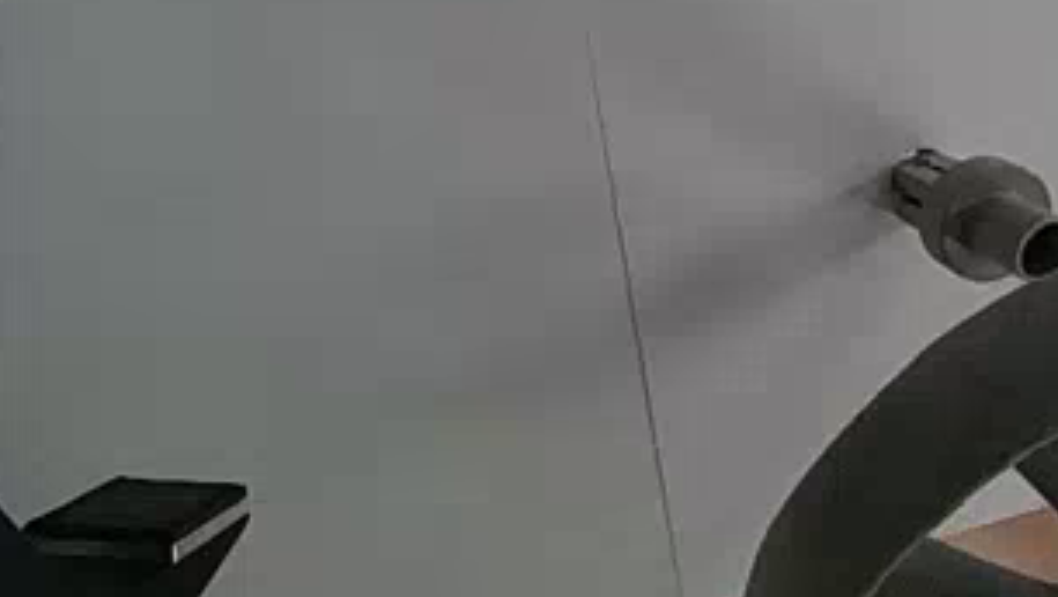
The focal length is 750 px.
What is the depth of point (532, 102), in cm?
42.4
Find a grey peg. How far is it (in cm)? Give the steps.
Pixel: (990, 216)
Endpoints: (985, 157), (985, 279)
Span in pixels = 279 − 157 = 122 px
True span ≈ 6.6 cm
Depth = focal length × true span / span in pixels = 750 × 6.6 / 122 = 40.6 cm
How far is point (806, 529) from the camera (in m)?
0.200
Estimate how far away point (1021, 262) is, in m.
0.385
